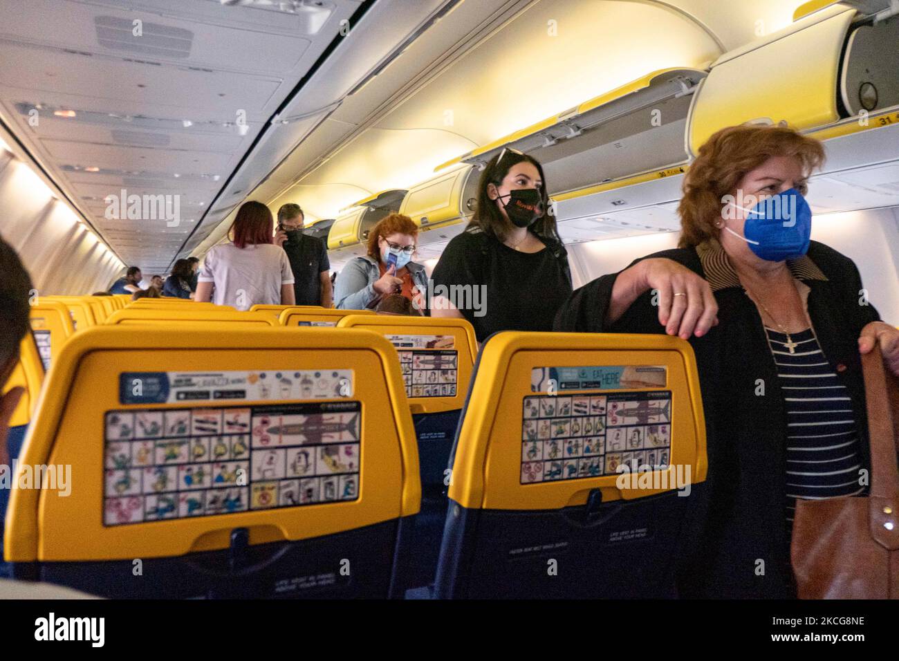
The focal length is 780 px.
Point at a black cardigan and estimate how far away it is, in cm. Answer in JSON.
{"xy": [743, 413], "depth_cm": 120.3}
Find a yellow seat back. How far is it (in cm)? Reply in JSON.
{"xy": [220, 457], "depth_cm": 90.8}
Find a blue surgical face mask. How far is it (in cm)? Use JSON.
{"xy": [778, 227], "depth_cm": 128.8}
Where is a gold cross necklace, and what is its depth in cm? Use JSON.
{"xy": [778, 325], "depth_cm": 129.2}
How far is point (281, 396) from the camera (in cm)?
93.3
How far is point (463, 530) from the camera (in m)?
0.98
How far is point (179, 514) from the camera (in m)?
0.89
